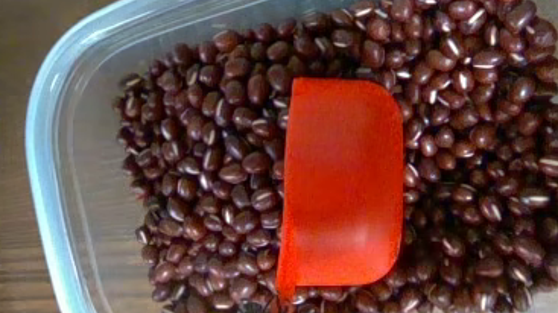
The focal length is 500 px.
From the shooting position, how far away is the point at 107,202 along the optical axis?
16.0cm

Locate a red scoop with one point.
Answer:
(338, 205)

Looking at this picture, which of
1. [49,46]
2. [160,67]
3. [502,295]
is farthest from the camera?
[49,46]

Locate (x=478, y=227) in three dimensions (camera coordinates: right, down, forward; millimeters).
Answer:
(54, 19, 132)

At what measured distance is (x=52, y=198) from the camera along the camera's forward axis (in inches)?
5.90

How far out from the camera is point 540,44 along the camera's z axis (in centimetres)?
11.9

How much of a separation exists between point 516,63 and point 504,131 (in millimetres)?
18

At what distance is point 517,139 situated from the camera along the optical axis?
0.413ft

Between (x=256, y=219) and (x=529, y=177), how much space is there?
0.254ft

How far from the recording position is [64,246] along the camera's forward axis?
151mm

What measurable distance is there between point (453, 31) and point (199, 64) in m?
0.075

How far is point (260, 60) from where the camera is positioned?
0.485 feet

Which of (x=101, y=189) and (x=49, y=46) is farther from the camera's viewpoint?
(x=49, y=46)

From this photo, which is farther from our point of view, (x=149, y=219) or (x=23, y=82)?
(x=23, y=82)

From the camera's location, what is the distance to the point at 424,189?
13.6 centimetres

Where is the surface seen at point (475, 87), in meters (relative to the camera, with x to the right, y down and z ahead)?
(0.051, -0.018, 0.128)

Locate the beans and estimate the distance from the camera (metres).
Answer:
[475, 105], 0.128 metres

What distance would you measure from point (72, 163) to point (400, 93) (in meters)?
0.100

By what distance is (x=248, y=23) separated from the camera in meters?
0.146
